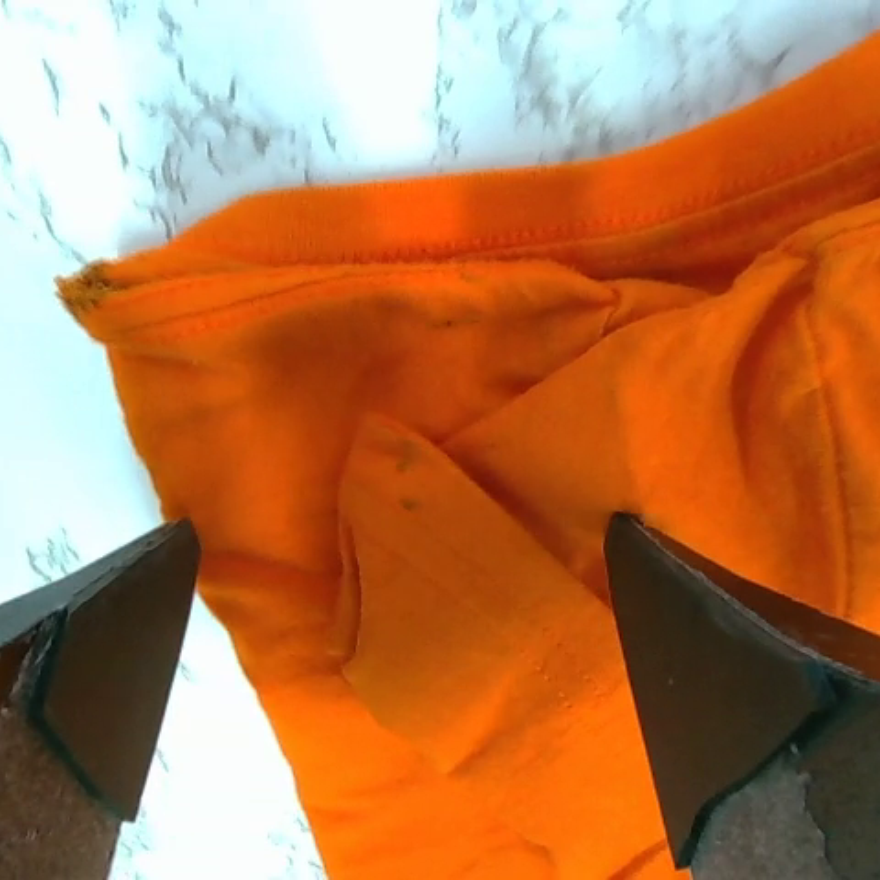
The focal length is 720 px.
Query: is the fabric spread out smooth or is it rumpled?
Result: rumpled, with folds
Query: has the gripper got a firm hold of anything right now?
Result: doesn't look like it, the jaws are apart over the fabric
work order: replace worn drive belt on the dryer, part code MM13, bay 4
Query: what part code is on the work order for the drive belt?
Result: the part code for the drive belt is MM13.
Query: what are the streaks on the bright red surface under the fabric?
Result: the surface isn't red, it's white with grey marble-like streaks.
Query: State whether the orange cloth at 541,461 appears left or right of the gripper.
Result: right
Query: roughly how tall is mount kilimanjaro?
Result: about 5,895 metres
